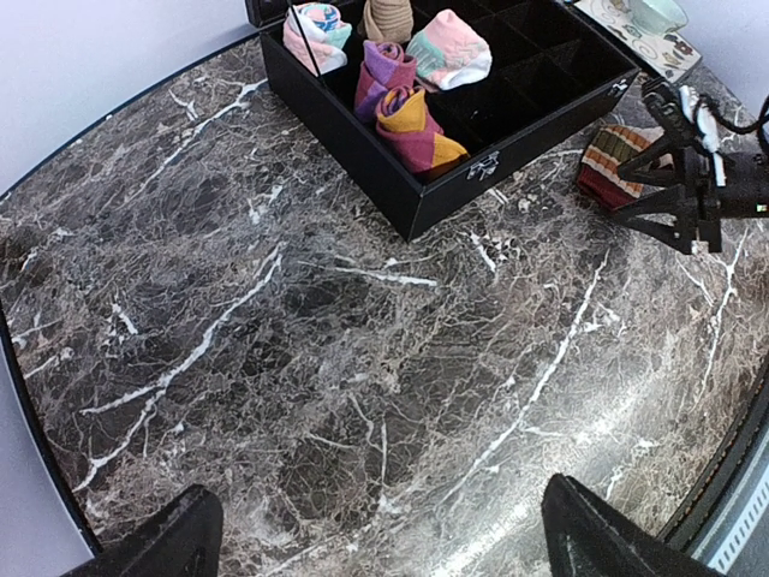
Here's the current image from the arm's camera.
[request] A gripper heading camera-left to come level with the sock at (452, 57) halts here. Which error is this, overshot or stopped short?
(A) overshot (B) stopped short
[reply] (A)
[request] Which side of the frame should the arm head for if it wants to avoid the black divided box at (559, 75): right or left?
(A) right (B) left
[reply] (B)
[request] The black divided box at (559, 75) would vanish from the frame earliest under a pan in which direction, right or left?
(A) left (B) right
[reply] (A)
